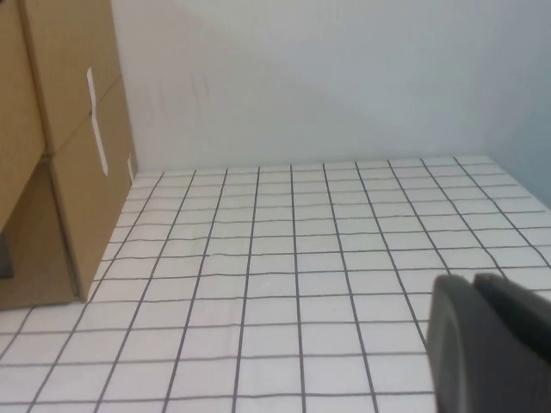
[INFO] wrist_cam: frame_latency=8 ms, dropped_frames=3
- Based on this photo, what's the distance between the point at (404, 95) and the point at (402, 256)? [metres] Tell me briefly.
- roughly 0.303 m
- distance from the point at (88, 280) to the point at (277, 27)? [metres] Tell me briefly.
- Estimated: 0.411 m.
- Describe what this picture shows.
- A mostly bare white surface with a grid of dark lines stretches back to a pale wall, with a brown cardboard-like structure on the left and a blurry dark shape at the lower right.
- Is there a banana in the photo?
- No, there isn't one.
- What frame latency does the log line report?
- The frame latency is 8 ms.
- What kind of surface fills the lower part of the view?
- It is a white surface marked with a grid of thin dark lines.
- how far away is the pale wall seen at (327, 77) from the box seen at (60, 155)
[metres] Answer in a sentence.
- That's roughly 0.408 m.
